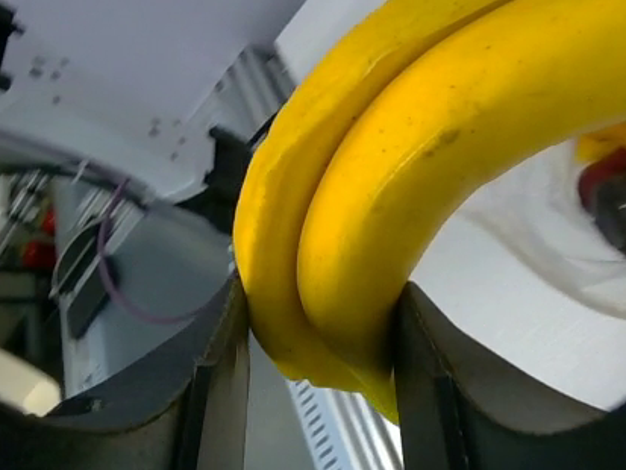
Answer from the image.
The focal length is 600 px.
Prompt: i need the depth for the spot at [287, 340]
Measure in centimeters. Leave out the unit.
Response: 13.7

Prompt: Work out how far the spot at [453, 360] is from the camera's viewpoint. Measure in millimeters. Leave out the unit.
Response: 90

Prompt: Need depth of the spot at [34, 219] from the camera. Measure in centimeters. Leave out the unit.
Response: 140.7

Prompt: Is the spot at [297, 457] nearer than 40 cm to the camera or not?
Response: no

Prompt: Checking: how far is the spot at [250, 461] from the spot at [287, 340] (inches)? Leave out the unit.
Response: 20.9

